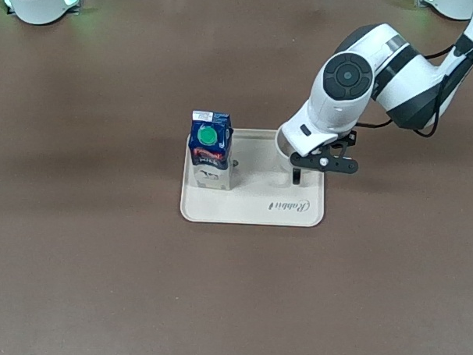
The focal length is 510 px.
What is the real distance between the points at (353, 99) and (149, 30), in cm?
72.8
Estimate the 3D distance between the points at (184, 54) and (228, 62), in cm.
10.8
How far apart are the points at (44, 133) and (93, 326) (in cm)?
45.9
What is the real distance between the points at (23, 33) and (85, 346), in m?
0.78
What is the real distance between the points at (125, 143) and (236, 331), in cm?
48.4
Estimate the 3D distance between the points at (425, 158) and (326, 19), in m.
0.42
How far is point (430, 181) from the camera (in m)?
1.12
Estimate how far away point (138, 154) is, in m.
1.16
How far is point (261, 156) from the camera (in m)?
1.15
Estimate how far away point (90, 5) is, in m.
1.31
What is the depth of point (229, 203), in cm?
111.0
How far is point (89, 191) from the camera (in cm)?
112.9
